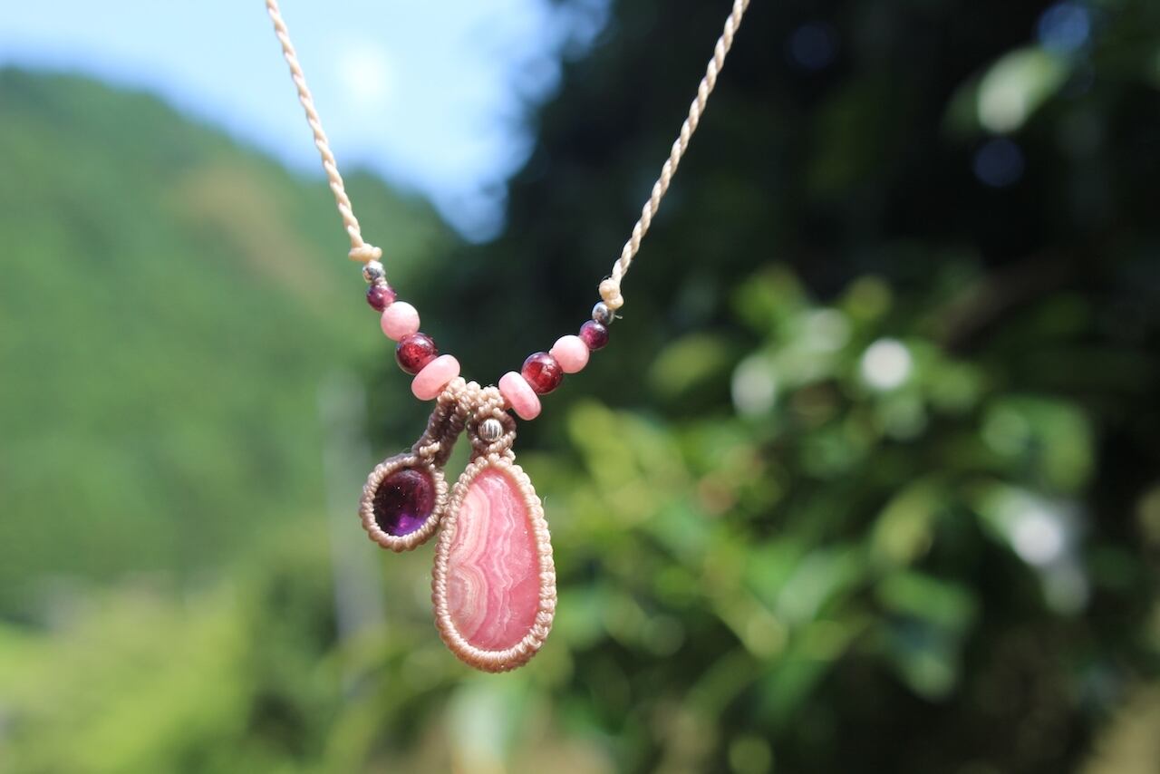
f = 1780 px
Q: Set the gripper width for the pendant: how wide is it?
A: 2.5 cm
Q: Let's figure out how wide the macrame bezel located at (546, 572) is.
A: 1.8 cm
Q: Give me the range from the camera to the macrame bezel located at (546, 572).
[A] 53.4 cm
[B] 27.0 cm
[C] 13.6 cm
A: B
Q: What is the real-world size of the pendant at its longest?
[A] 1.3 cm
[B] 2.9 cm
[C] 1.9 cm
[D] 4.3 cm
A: D
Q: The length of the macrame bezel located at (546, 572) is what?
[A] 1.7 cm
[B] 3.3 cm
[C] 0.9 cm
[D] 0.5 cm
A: B
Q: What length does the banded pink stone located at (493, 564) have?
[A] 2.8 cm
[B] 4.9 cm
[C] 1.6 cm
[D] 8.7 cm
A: A
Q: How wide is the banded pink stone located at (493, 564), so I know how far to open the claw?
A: 1.4 cm
